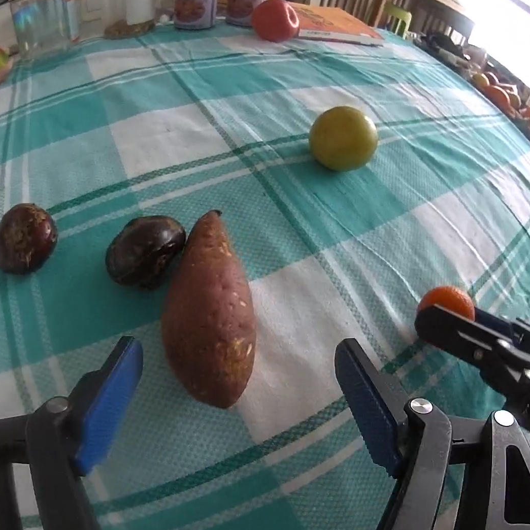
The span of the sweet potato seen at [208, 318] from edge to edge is four centimetres.
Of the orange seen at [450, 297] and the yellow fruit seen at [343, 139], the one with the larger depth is the yellow fruit.
